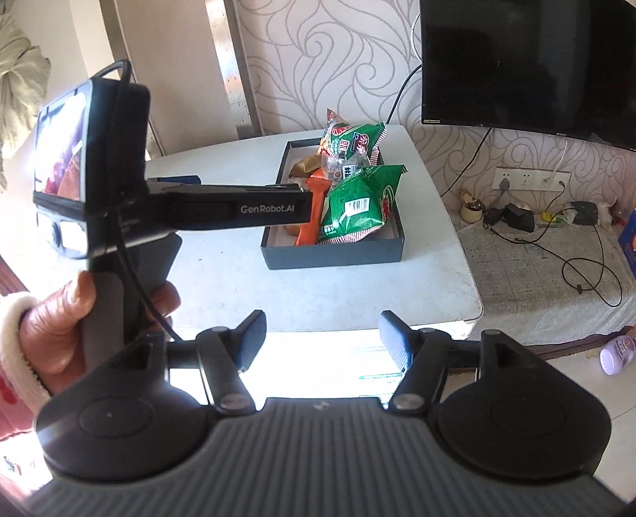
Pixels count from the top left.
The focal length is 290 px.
closest to cam between the spot at [398, 172] and the spot at [293, 319]?
=> Pretty sure it's the spot at [293, 319].
What's the depth of the dark box near [334, 255] in this frame? Report lengths in cm.
=> About 34.9 cm from the camera.
How far from the camera would you say the spot at [445, 84] is? Report lengths in cm.
=> 59.2 cm or so.
From the camera's point of view, which is nearer: the spot at [133, 155] or the spot at [348, 76]?
=> The spot at [133, 155], by the look of it.
Estimate depth: the spot at [443, 300]. Report lengths in cm.
=> Estimated at 31.0 cm.
